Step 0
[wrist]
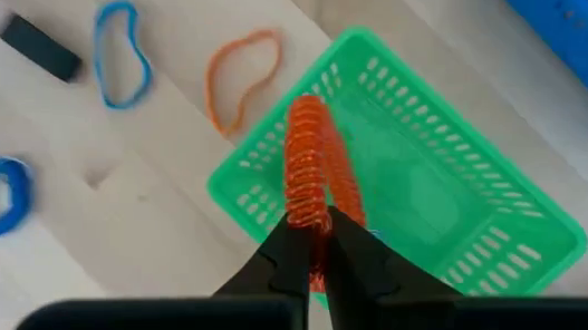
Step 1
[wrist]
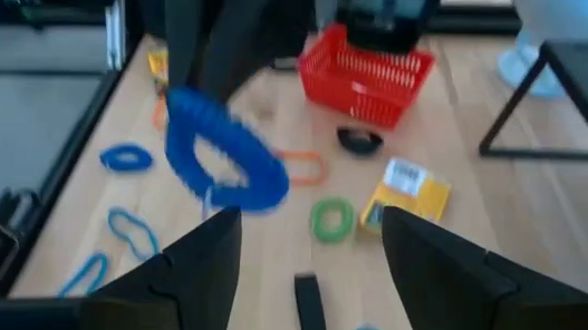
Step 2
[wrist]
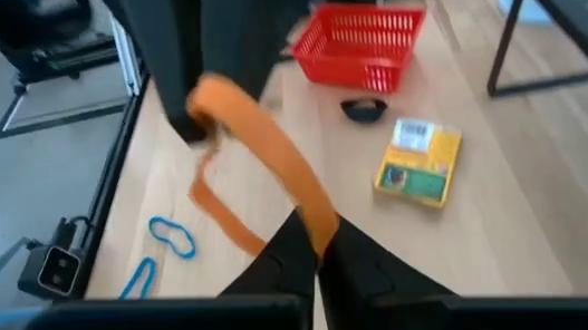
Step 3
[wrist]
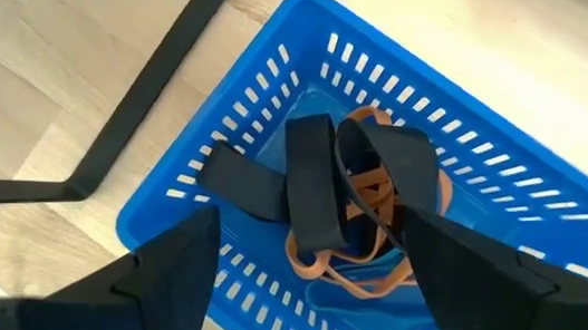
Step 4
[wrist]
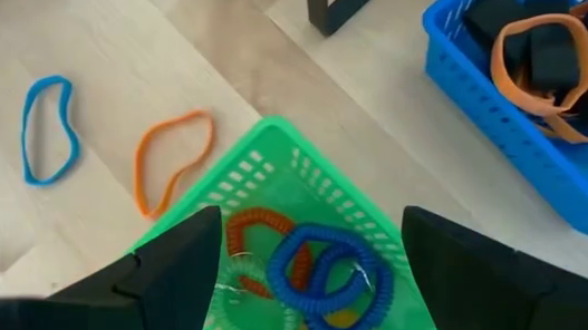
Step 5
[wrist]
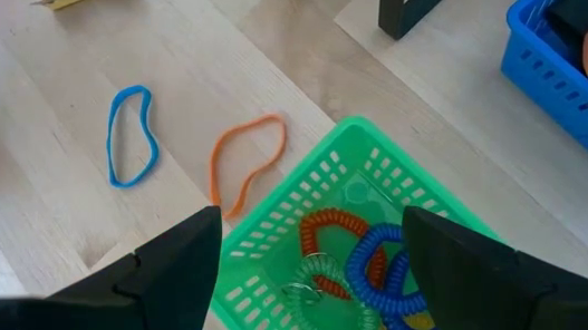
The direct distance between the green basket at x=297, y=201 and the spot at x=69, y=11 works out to 242 millimetres.
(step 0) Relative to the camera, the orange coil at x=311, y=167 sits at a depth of 95 millimetres.
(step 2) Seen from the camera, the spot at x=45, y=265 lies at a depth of 361 millimetres.
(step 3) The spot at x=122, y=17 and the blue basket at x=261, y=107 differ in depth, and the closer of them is the blue basket at x=261, y=107.
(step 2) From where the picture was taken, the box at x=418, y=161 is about 390 millimetres away.
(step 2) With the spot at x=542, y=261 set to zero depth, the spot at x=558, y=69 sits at 119 millimetres.
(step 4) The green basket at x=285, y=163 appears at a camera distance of 205 millimetres.
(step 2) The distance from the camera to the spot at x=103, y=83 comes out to 2170 millimetres.
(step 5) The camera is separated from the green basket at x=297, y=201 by 190 millimetres.
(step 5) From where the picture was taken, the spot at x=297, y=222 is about 214 millimetres away.
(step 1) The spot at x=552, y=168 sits 430 millimetres from the camera.
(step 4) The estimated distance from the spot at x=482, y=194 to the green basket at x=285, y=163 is 114 millimetres.
